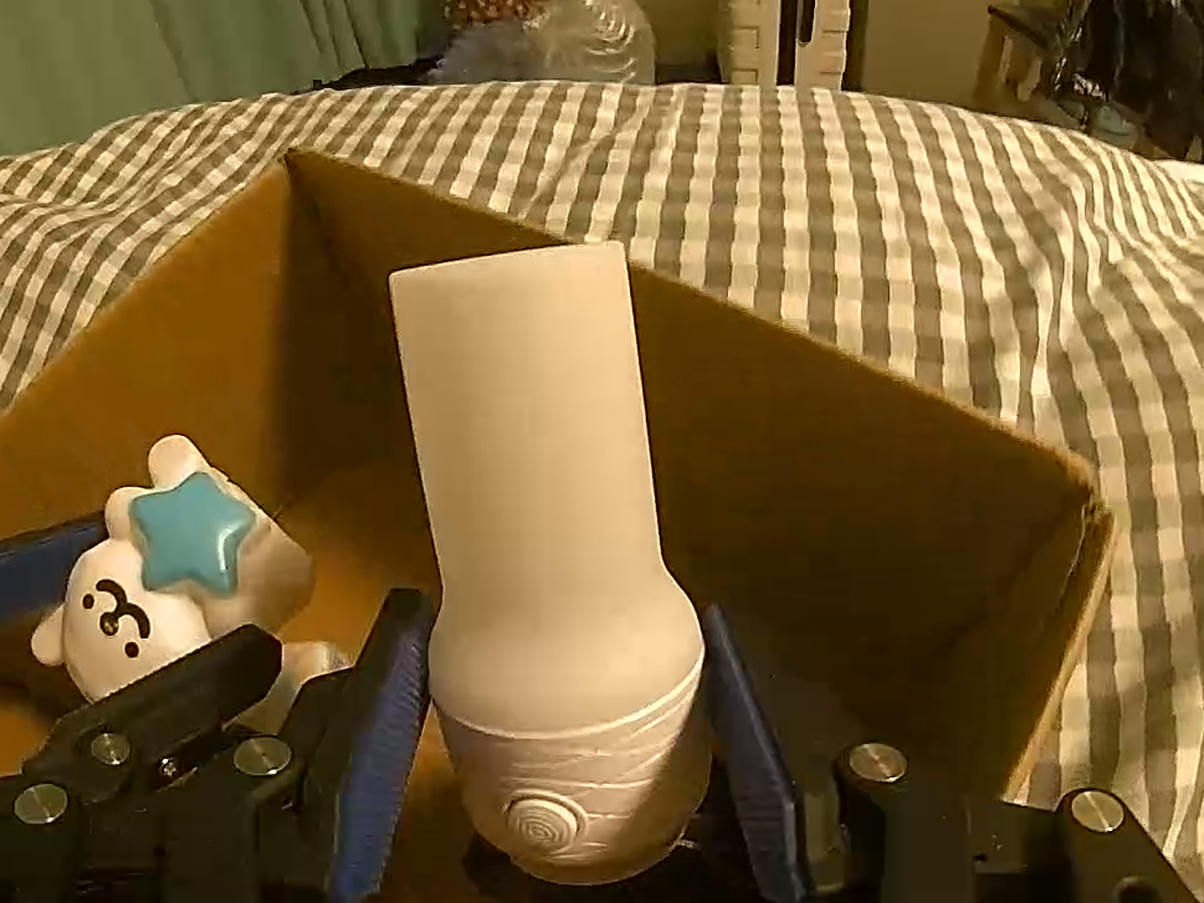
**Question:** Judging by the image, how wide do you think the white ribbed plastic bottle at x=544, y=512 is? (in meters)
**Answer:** 0.030 meters

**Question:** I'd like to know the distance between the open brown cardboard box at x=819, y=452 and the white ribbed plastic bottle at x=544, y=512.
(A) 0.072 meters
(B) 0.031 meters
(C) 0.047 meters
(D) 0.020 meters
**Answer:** A

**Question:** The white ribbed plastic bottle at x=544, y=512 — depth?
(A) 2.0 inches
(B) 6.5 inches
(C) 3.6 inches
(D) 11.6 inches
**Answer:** C

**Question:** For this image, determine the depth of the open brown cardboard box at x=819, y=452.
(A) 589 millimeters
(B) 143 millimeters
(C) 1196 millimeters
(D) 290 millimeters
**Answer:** B

